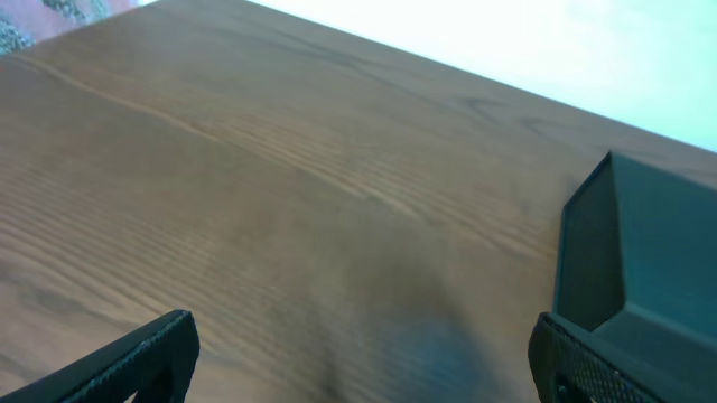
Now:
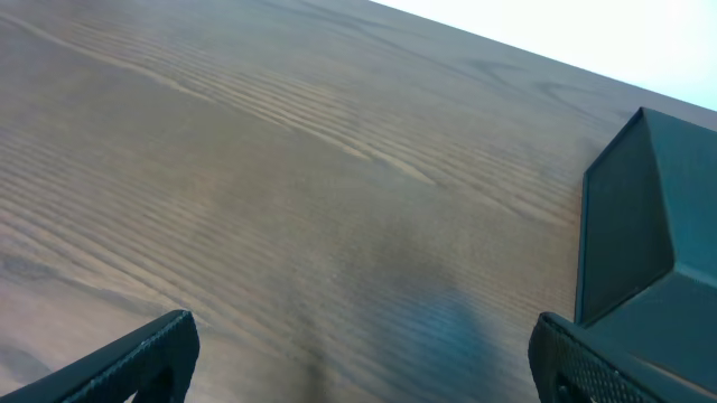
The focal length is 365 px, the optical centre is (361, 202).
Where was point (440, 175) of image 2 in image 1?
[429, 211]
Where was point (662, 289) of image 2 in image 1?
[617, 324]
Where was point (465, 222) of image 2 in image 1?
[451, 256]
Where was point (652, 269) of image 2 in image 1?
[609, 306]
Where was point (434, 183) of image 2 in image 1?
[423, 219]
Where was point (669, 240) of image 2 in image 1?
[623, 280]
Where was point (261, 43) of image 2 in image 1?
[265, 83]
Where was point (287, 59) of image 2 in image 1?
[289, 100]
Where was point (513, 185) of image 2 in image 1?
[496, 220]
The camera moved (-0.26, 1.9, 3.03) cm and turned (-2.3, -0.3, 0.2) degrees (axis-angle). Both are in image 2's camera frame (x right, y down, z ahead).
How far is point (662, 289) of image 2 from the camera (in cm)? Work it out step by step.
In image 1: (617, 324)
Lens distortion: small
Corrected for the turn = (617, 324) rotated by (2.3, 0.3, -0.2) degrees = (617, 307)
Parallax in x = 617 − 662 = -45 px
Pixels from centre = 617 − 361 = 256 px
Depth = (focal length × move right − pixels from centre × move ahead) ÷ parallax = (365 × (-0.26) − 256 × 3.03) ÷ (-45) = (-94.9 − 775.68) ÷ (-45) = -870.58 ÷ (-45) = 19.3 cm
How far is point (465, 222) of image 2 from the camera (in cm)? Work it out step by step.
In image 1: (451, 256)
Lens distortion: small
Corrected for the turn = (451, 256) rotated by (2.3, 0.3, -0.2) degrees = (453, 241)
Parallax in y = 241 − 222 = 19 px
Pixels from centre = 241 − 202 = 39 px
Depth = (focal length × move down − pixels from centre × move ahead) ÷ parallax = (365 × 1.9 − 39 × 3.03) ÷ 19 = (693.5 − 118.17) ÷ 19 = 575.33 ÷ 19 = 30.3 cm
